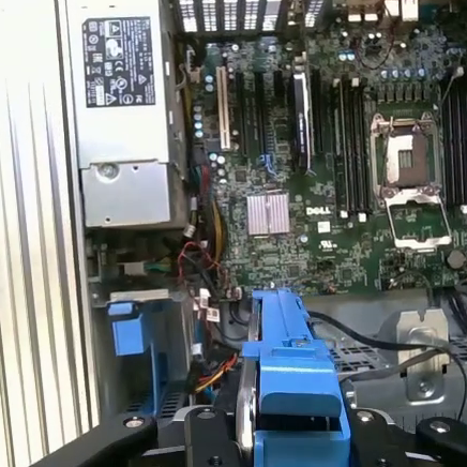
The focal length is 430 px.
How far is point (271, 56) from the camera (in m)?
0.461
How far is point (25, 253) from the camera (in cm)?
47.9
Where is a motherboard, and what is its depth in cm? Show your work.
Position in the image: (341, 140)
Edges: (331, 26), (349, 291)
Size in the image = sqrt((349 - 331)**2 + (291 - 26)**2) = 266 px
Physical size ~ 29.1 cm
Distance from the camera = focal length * physical size / size in the image = 430 * 29.1 / 266 = 47.0 cm
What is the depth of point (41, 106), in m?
0.471
